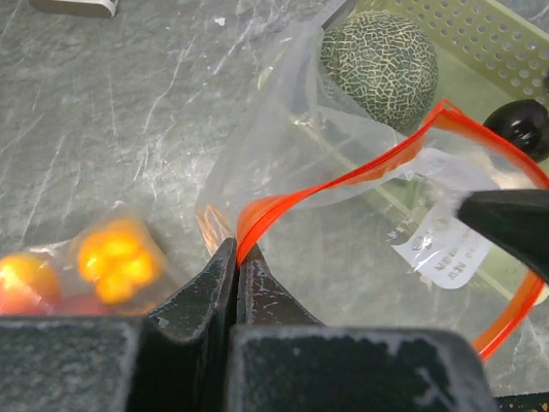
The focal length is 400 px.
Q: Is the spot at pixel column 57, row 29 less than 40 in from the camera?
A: Yes.
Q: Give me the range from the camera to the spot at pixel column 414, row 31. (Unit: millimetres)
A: The estimated depth of the spot at pixel column 414, row 31 from the camera is 327 mm.
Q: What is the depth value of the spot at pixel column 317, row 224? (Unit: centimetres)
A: Looking through the camera, the spot at pixel column 317, row 224 is about 42 cm away.
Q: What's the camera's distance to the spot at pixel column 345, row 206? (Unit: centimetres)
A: The range from the camera to the spot at pixel column 345, row 206 is 42 cm.
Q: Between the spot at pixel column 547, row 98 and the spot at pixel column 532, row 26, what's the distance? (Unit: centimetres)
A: In the real scene, the spot at pixel column 547, row 98 and the spot at pixel column 532, row 26 are separated by 8 cm, point to point.
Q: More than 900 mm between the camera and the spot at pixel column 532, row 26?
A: No.
